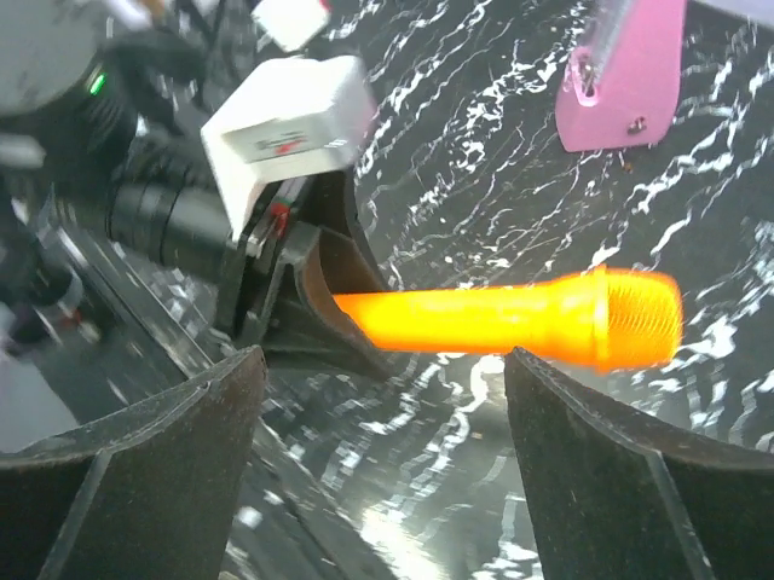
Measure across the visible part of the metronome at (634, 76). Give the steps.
Physical span ≈ 11.0 cm
Endpoints: (565, 70), (680, 80)
Span in pixels = √((680 - 565)² + (80 - 70)²) = 115 px
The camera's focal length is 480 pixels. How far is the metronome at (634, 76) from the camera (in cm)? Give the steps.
Depth = focal length · physical span / span in pixels = 480 · 11.0 / 115 = 45.9 cm
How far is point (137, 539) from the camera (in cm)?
7.4
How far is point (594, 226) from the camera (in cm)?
48.8
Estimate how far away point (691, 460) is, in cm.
6.0
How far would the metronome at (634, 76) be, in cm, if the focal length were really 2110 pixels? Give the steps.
Depth = focal length · physical span / span in pixels = 2110 · 11.0 / 115 = 201.8 cm
